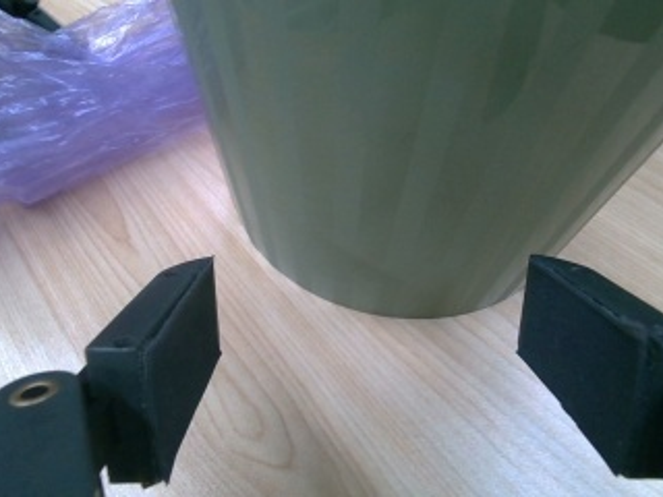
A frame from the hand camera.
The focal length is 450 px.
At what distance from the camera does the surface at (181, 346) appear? 7.8 cm.
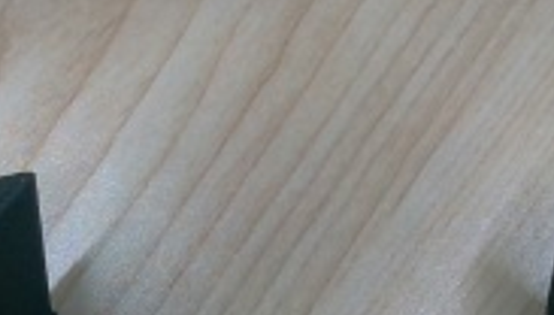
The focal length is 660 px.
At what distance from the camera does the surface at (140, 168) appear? 11.2 cm.
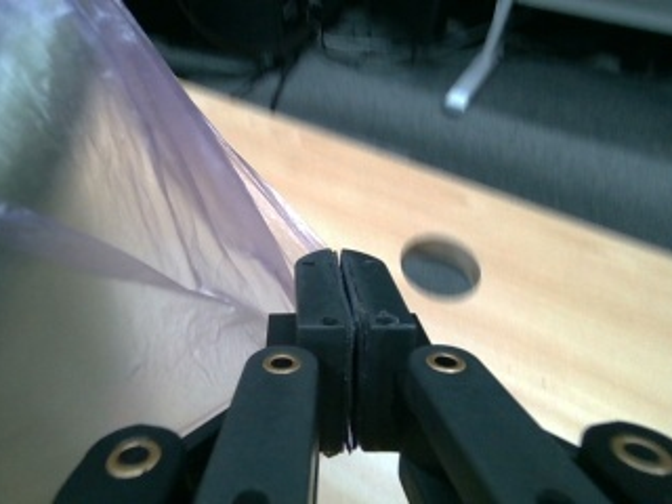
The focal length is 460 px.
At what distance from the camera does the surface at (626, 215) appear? 130.3 cm.
